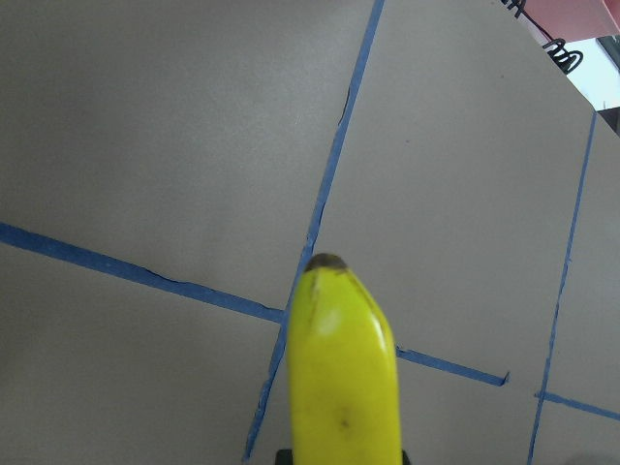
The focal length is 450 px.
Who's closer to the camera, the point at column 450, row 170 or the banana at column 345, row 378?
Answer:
The banana at column 345, row 378.
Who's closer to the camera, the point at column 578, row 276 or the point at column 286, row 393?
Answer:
The point at column 286, row 393.
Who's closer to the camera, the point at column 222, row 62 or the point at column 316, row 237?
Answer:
The point at column 222, row 62.
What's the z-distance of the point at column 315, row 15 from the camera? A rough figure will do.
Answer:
35 cm.
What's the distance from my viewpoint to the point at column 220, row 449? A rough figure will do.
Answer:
31 cm.
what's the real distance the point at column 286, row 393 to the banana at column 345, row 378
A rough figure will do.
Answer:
24 cm.
